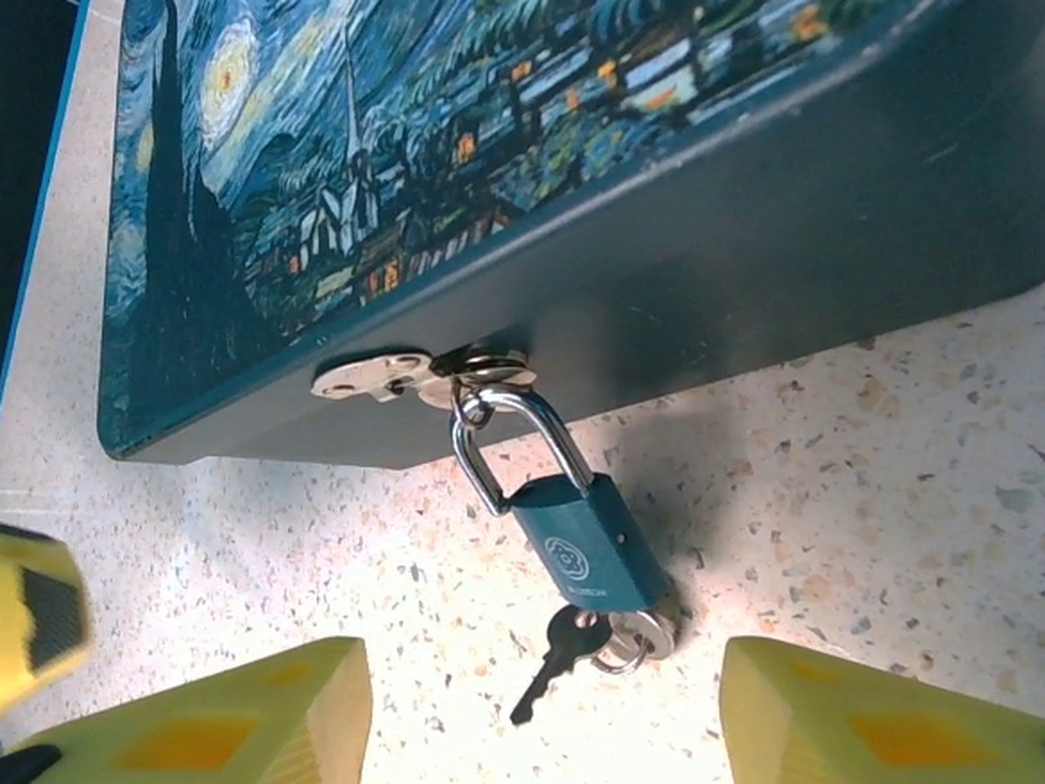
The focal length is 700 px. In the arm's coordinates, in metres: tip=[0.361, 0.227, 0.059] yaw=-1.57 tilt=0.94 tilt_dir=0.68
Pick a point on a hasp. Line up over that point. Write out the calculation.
Hasp: pixel (398, 374)
Going straight down, the gripper lands at: (717, 641)
Offset right in the picture ≈ -0.016 m
Offset up in the picture ≈ 0.041 m
Picture right, in the arm's axes = (cos(yaw), sin(yaw)) = (cos(-1.57), sin(-1.57)) = (0.001, -1.000)
Picture up, in the arm's axes = (-sin(yaw), cos(yaw)) = (1.000, 0.001)
Move = offset right × picture right + offset up × picture up = -0.016 × (0.001, -1.000) + 0.041 × (1.000, 0.001) = (0.041, 0.016) m
Target = tip + move = (0.361, 0.227) + (0.041, 0.016) = (0.402, 0.243) m
Distance to move = √(0.041² + 0.016²) = 0.044 m
Already lined up (within 0.02 m)? 0.044 ≥ 0.02, so no
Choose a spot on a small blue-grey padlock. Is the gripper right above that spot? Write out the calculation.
Small blue-grey padlock: pixel (584, 545)
Going straight down, the gripper lands at: (717, 641)
Offset right in the picture ≈ -0.012 m
Offset up in the picture ≈ 0.018 m
Picture right, in the arm's axes = (cos(yaw), sin(yaw)) = (cos(-1.57), sin(-1.57)) = (0.001, -1.000)
Picture up, in the arm's axes = (-sin(yaw), cos(yaw)) = (1.000, 0.001)
Move = offset right × picture right + offset up × picture up = -0.012 × (0.001, -1.000) + 0.018 × (1.000, 0.001) = (0.018, 0.012) m
Target = tip + move = (0.361, 0.227) + (0.018, 0.012) = (0.379, 0.239) m
Distance to move = √(0.018² + 0.012²) = 0.022 m
Lined up (within 0.02 m)? 0.022 ≥ 0.02, so no
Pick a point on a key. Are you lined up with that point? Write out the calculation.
Key: pixel (637, 636)
Going straight down, the gripper lands at: (717, 641)
Offset right in the picture ≈ -0.015 m
Offset up in the picture ≈ 0.001 m
Picture right, in the arm's axes = (cos(yaw), sin(yaw)) = (cos(-1.57), sin(-1.57)) = (0.001, -1.000)
Picture up, in the arm's axes = (-sin(yaw), cos(yaw)) = (1.000, 0.001)
Move = offset right × picture right + offset up × picture up = -0.015 × (0.001, -1.000) + 0.001 × (1.000, 0.001) = (0.001, 0.015) m
Target = tip + move = (0.361, 0.227) + (0.001, 0.015) = (0.362, 0.242) m
Distance to move = √(0.001² + 0.015²) = 0.015 m
Lined up (within 0.02 m)? 0.015 < 0.02, so yes
